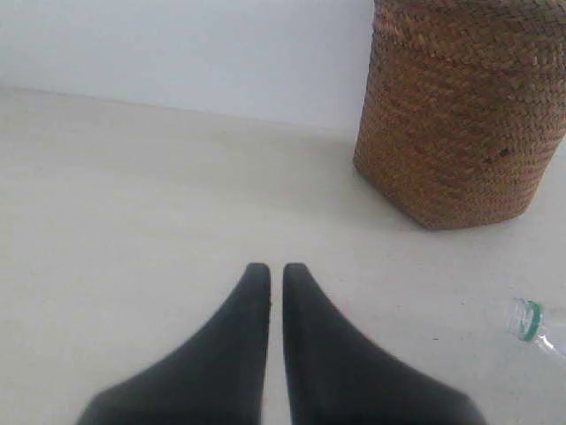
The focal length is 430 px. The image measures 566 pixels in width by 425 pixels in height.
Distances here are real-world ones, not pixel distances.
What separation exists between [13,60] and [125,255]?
1.418ft

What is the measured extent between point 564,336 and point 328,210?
24.3 centimetres

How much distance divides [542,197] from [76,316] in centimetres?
55.6

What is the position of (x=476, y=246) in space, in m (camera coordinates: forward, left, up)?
(0.463, -0.206, -0.057)

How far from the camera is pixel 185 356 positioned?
0.248 ft

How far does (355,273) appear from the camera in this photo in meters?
0.408

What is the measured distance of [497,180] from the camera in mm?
447

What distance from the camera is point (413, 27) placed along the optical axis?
0.406 meters

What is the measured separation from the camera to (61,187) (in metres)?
0.470

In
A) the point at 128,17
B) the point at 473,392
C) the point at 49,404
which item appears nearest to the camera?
the point at 49,404

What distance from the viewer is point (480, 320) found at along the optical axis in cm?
37.5

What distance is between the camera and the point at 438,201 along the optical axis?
1.512 feet

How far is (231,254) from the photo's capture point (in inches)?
16.13

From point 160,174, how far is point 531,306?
403mm

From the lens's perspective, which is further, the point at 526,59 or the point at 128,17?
the point at 128,17

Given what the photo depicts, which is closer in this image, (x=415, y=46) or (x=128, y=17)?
(x=415, y=46)

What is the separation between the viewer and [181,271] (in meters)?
0.383

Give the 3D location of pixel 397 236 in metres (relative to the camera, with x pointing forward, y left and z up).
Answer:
(0.463, -0.124, -0.047)

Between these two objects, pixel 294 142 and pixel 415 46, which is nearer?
pixel 415 46

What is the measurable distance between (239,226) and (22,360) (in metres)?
0.215

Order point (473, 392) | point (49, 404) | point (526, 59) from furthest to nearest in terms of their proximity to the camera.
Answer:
point (526, 59)
point (473, 392)
point (49, 404)

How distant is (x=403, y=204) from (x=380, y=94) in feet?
0.409

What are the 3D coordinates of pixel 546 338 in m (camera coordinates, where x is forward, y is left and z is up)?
(0.366, -0.221, -0.121)
